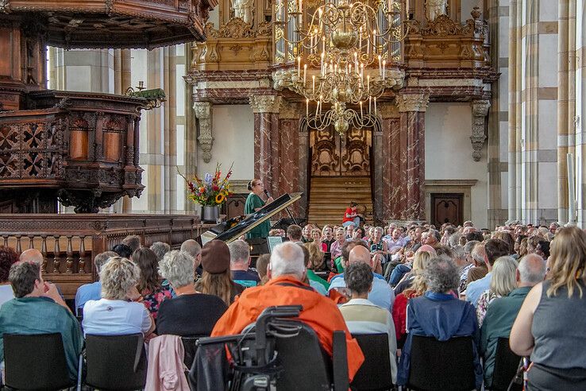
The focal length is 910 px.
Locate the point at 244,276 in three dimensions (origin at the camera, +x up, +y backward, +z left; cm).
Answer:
(-66, -744, 40)

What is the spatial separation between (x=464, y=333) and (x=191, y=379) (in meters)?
2.27

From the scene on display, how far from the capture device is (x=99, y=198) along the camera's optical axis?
11.3m

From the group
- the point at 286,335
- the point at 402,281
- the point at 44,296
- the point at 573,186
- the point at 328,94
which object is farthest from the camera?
the point at 328,94

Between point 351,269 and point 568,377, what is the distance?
6.13ft

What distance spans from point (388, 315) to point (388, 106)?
2209 centimetres

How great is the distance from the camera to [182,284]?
591 cm

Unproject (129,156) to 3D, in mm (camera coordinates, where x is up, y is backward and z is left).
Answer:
(471, -11141, 1997)

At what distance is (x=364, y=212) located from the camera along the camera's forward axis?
28.2 metres

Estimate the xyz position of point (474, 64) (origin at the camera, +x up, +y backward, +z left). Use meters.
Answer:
(3.83, -26.69, -5.32)

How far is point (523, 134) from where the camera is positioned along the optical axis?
2220cm

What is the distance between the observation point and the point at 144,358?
581cm

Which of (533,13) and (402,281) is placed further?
(533,13)

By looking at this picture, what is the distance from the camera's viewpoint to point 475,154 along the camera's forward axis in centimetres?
2873

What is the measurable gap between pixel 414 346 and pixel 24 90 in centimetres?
657

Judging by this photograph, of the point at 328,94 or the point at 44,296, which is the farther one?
the point at 328,94

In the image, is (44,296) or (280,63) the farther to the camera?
(280,63)

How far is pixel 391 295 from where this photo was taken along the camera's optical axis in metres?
7.23

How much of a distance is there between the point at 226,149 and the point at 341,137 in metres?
3.71

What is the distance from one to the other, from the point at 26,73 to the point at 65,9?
6.63 ft

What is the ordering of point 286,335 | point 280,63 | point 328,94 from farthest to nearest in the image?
point 280,63
point 328,94
point 286,335

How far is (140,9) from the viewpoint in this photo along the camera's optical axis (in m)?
9.32

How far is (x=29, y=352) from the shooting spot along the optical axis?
225 inches
